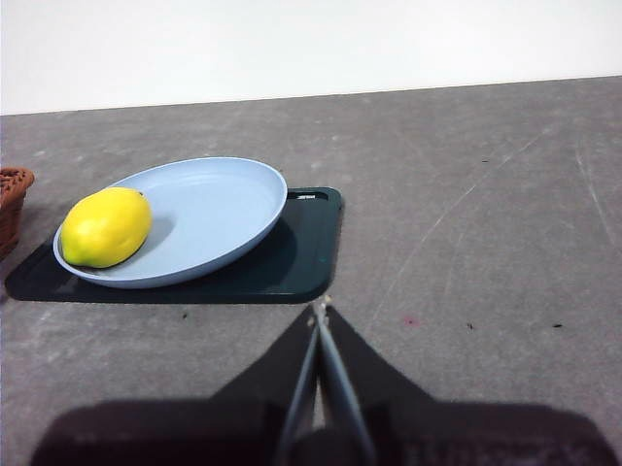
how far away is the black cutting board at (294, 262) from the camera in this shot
348 millimeters
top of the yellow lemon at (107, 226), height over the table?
59 millimeters
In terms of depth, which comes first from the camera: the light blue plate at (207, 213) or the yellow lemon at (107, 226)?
The yellow lemon
